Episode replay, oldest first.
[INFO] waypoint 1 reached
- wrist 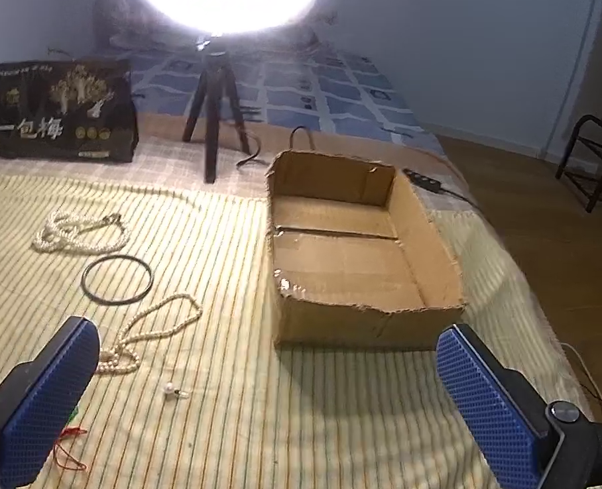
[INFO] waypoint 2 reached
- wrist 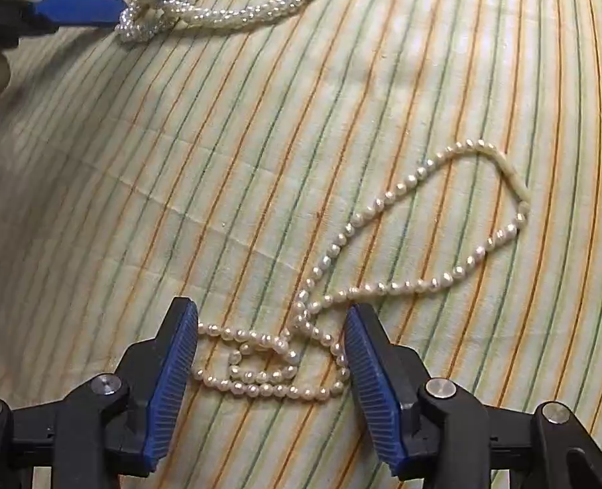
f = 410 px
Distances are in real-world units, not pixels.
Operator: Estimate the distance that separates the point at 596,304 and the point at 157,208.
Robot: 6.4 inches
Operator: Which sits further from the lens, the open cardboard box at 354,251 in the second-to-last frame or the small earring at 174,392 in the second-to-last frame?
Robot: The open cardboard box
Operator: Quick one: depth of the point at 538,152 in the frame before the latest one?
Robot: 78.5 inches
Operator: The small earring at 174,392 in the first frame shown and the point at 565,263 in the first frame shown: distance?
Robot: 53.3 inches
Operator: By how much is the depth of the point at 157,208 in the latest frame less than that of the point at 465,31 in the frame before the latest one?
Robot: 58.0 inches
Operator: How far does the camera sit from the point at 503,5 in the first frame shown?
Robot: 60.1 inches
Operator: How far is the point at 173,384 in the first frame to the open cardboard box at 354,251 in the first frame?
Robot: 10.0 inches
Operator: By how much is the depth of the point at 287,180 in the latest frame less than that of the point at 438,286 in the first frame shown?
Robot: 10.0 inches
